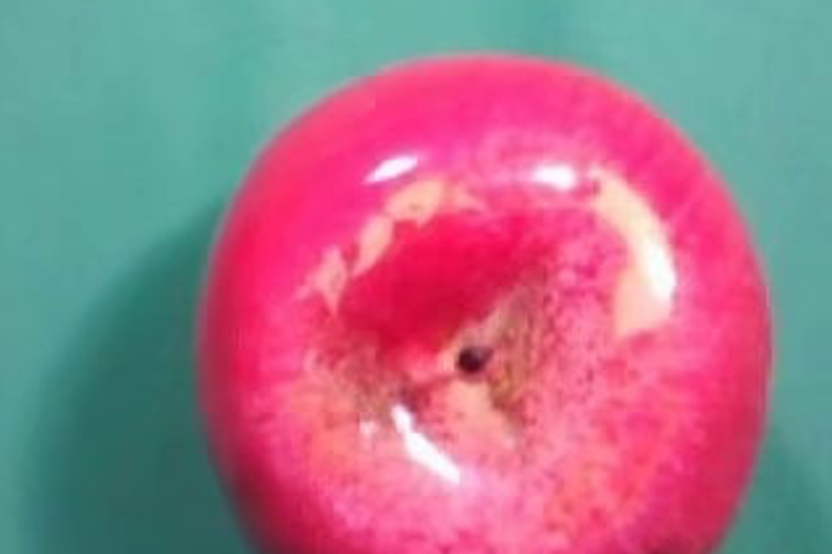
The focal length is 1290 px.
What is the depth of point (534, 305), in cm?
15.3
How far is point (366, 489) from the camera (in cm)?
14.7
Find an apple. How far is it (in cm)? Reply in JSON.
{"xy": [484, 347], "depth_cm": 15.7}
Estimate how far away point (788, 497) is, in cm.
21.3
